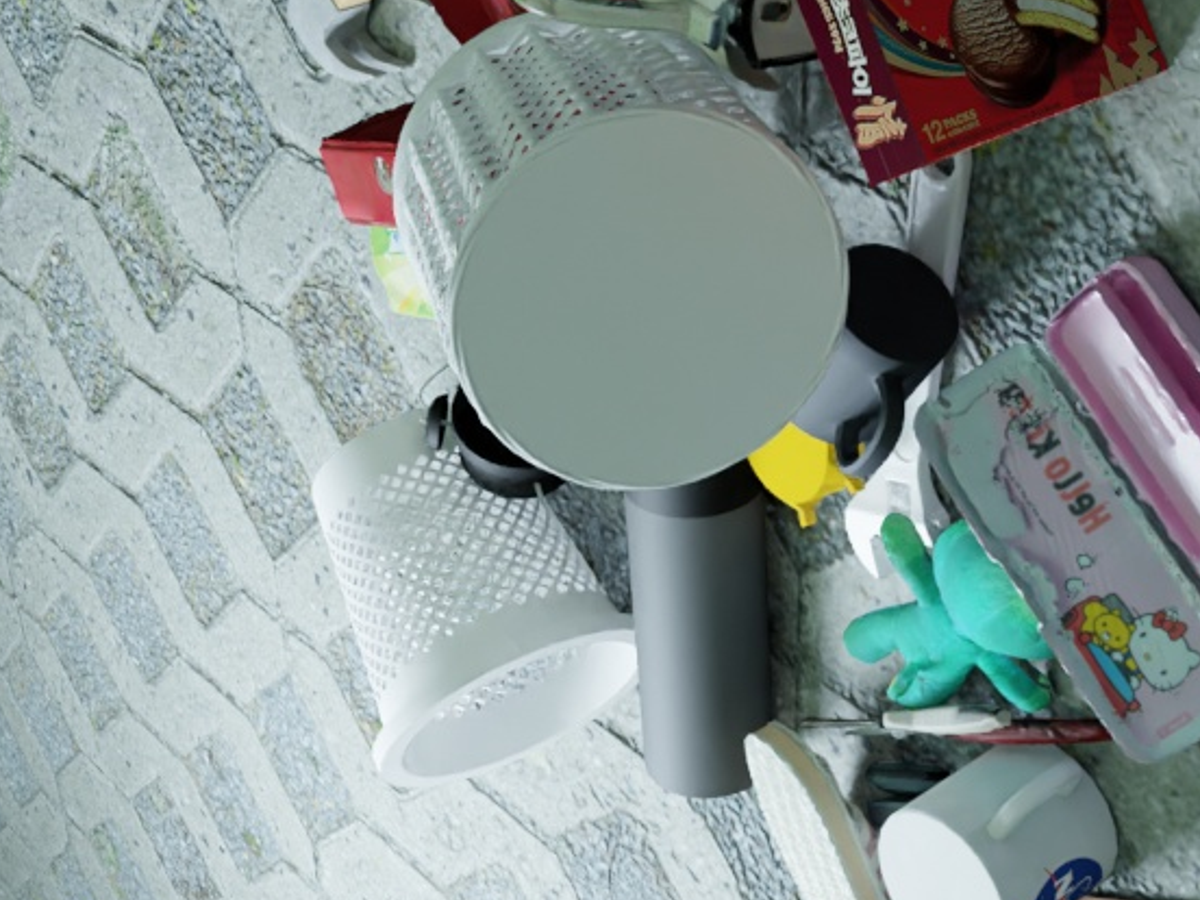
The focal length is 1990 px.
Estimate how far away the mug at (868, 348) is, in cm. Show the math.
Edges: (917, 257), (848, 474)
Actual span parallel to the image plane ≈ 11.2 cm
Apparent span = √((917 - 848)² + (474 - 257)²) = 228 px
Depth = focal length · actual span / apparent span = 1990 · 11.2 / 228 = 97.8 cm
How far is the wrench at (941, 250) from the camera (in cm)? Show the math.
Edges: (916, 171), (884, 574)
Actual span parallel to the image plane ≈ 21.0 cm
Apparent span = √((916 - 884)² + (574 - 171)²) = 404 px
Depth = focal length · actual span / apparent span = 1990 · 21.0 / 404 = 103.4 cm
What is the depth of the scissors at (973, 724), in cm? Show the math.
Edges: (807, 718), (1110, 738)
Actual span parallel to the image plane ≈ 16.2 cm
Apparent span = √((1110 - 807)² + (738 - 718)²) = 304 px
Depth = focal length · actual span / apparent span = 1990 · 16.2 / 304 = 106.0 cm
